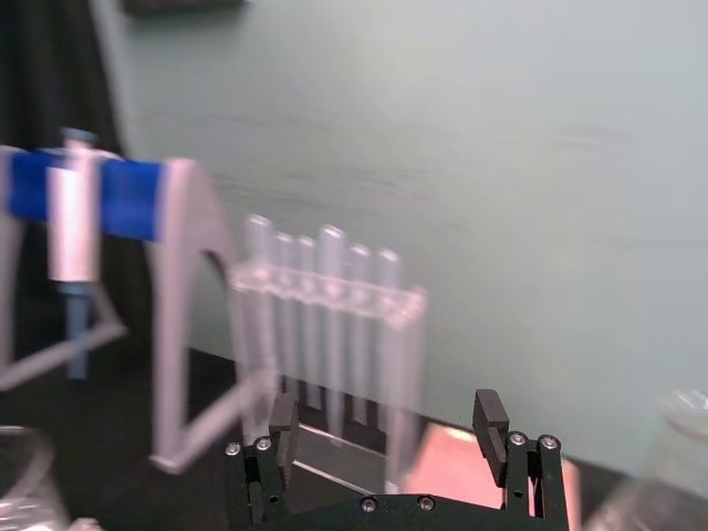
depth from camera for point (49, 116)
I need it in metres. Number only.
0.792

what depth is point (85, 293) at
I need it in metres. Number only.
0.411

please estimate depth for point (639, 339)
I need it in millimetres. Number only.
611

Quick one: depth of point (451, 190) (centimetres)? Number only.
65.8

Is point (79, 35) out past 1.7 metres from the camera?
no

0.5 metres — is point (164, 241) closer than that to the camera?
yes

